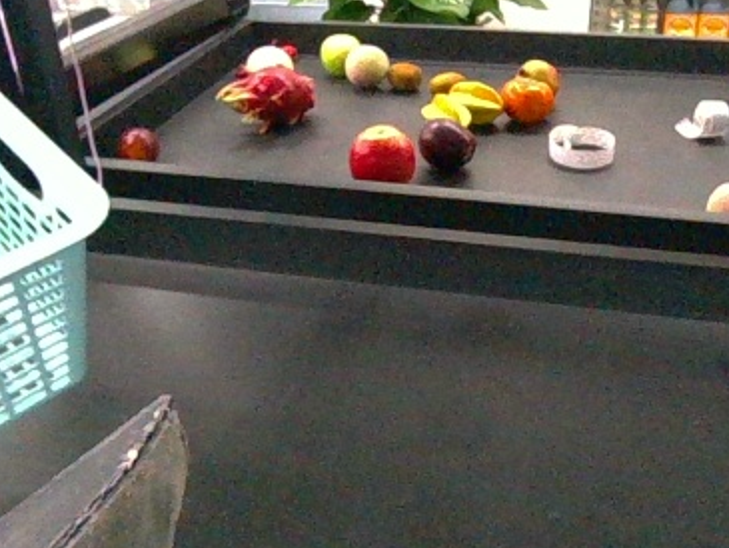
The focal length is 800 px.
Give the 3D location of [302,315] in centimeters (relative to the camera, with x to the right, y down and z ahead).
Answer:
(-6.5, 4.3, 86.7)

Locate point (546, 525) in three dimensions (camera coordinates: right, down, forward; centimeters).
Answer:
(14.3, 19.6, 62.1)

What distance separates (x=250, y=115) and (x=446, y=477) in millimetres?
776

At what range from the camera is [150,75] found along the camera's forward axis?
136.8 cm

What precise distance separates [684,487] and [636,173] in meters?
0.575

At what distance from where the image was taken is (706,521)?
2.007 ft

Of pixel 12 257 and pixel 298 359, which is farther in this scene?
pixel 298 359

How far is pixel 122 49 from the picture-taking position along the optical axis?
133.9 cm

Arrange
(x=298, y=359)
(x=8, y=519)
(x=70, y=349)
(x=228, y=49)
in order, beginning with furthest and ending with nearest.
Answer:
1. (x=228, y=49)
2. (x=298, y=359)
3. (x=70, y=349)
4. (x=8, y=519)

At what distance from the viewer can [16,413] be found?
548mm

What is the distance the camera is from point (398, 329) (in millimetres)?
839

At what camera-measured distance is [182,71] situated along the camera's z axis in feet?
4.582

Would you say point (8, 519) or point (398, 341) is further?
point (398, 341)

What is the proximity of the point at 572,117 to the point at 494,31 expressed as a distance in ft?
1.027

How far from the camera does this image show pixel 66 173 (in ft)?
1.692

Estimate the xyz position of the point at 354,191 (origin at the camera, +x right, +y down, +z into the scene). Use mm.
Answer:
(-11, -101, 965)

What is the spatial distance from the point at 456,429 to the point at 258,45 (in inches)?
44.26

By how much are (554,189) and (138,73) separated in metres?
0.757

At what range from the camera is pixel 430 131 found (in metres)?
1.131

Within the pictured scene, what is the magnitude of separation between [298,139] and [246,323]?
46.8 centimetres

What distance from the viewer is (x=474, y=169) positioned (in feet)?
3.723

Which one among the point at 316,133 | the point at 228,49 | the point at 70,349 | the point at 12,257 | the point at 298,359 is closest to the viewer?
the point at 12,257
